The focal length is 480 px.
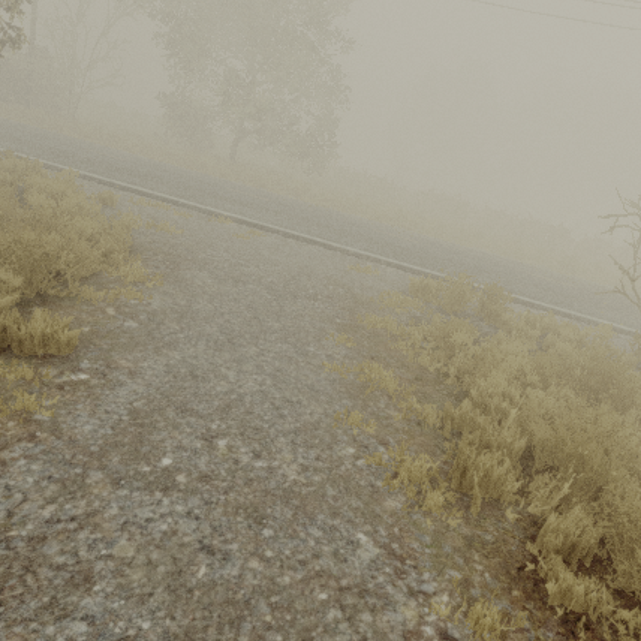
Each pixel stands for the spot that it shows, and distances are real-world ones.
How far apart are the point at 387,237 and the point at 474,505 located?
11.2 metres

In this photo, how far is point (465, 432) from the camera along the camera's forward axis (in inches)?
185

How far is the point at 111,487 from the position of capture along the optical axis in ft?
11.1

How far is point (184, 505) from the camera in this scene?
10.9 feet

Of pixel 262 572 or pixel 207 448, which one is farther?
pixel 207 448

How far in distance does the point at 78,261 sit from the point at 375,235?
348 inches

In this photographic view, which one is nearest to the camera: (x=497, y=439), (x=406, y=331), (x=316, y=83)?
(x=497, y=439)

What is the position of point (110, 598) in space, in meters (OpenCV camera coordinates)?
(-1.07, 1.44, 2.64)

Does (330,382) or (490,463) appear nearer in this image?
(490,463)

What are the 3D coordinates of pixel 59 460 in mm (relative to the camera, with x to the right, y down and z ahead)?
(-1771, 960, 3529)

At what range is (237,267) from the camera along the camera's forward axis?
869 cm

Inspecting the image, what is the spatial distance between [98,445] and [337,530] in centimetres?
187

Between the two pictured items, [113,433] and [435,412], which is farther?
[435,412]

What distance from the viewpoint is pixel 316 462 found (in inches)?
159

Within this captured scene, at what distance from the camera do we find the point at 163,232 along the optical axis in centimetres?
961

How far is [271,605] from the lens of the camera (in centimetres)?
274

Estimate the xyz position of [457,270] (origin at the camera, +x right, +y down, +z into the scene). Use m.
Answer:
(3.57, -1.30, 12.04)

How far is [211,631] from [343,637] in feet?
2.29

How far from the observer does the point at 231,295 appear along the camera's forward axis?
24.9 feet

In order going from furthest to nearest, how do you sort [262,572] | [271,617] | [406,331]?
[406,331] → [262,572] → [271,617]

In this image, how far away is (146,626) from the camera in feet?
8.29
